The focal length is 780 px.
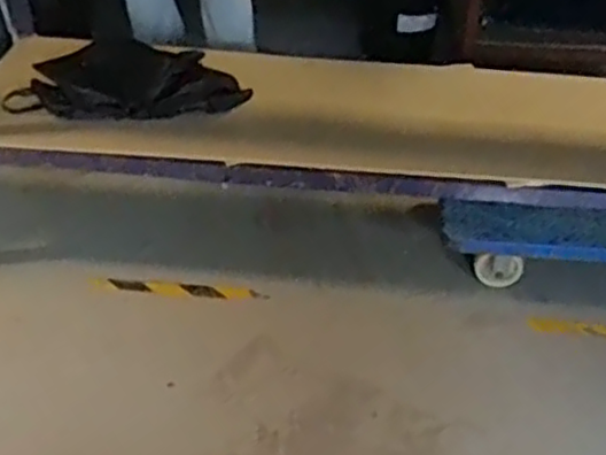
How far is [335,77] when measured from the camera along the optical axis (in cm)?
206.9

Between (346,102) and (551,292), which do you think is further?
(346,102)

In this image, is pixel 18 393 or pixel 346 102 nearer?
pixel 18 393

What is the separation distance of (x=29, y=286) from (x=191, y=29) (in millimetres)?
1162

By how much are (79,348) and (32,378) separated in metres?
0.10

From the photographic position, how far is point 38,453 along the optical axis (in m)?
1.39

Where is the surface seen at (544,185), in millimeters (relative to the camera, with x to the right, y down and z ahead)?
(477, -83, 1506)

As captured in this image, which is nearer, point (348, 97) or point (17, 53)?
point (17, 53)

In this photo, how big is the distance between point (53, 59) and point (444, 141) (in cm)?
90.7

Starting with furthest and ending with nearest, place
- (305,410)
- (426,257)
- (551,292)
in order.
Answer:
(426,257), (551,292), (305,410)

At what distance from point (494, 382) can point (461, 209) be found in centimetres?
35.5

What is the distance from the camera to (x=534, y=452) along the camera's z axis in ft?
4.43

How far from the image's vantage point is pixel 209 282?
174.0cm

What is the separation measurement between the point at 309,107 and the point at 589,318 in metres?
0.92

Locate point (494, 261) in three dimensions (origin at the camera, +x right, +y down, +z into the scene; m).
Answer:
(0.413, 0.073, 1.658)

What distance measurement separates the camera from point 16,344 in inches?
61.86

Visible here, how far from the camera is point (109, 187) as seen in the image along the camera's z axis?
207.2 centimetres

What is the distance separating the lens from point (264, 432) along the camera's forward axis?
4.542ft

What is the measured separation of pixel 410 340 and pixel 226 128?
0.67 m

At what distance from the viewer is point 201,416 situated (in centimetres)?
141.4

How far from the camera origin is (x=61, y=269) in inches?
66.15

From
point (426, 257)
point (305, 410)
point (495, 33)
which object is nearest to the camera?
point (305, 410)

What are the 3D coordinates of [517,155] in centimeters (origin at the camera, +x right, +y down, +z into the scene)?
(46.3, -15.5, 165.3)
